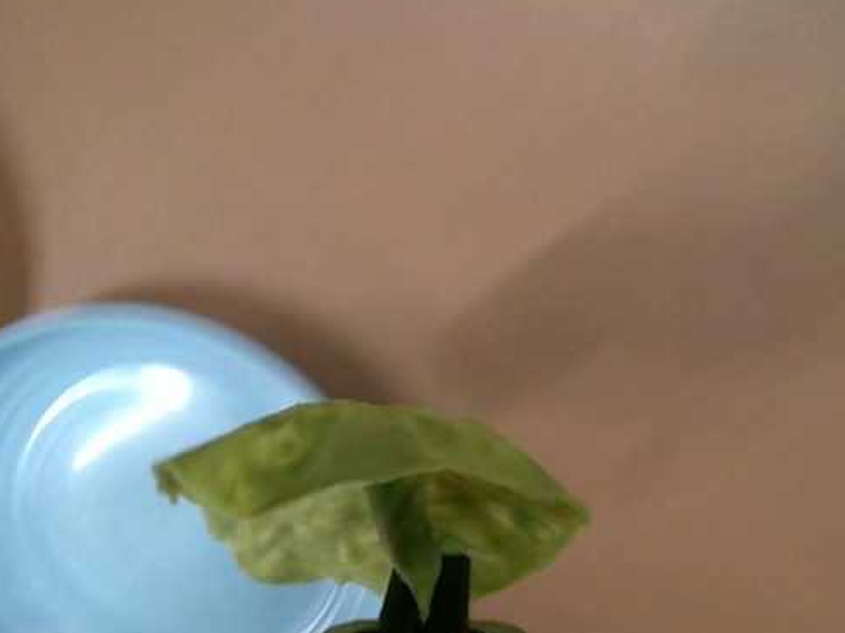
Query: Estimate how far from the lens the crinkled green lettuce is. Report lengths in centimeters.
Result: 13.2
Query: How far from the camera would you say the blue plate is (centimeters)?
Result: 29.2
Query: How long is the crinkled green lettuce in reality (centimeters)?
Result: 8.9
